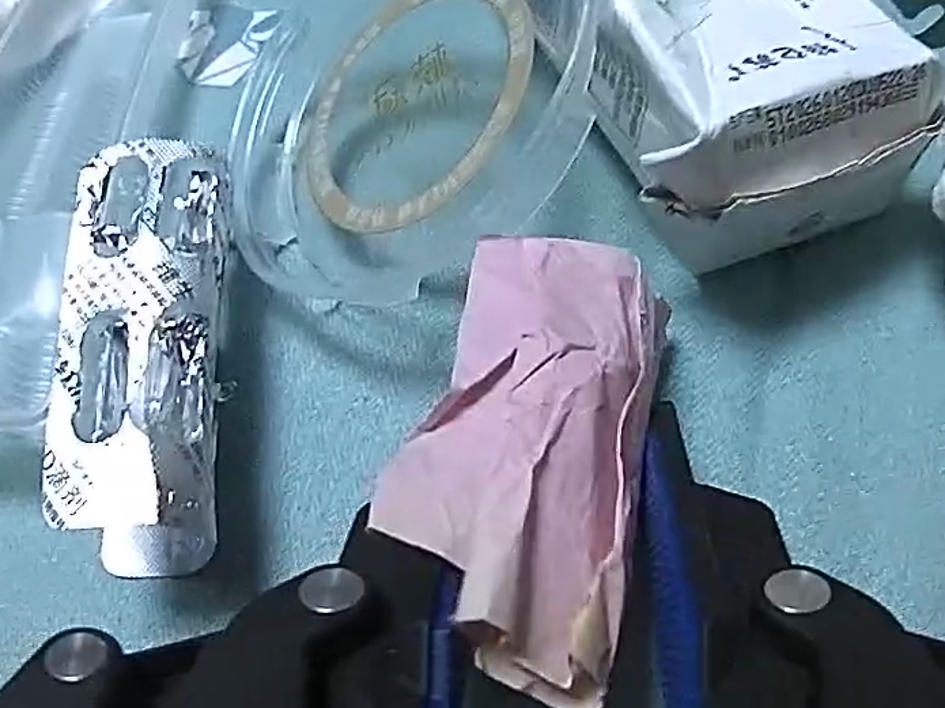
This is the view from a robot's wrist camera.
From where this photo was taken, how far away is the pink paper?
Approx. 3.8 in.
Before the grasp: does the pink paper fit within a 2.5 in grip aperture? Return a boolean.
True
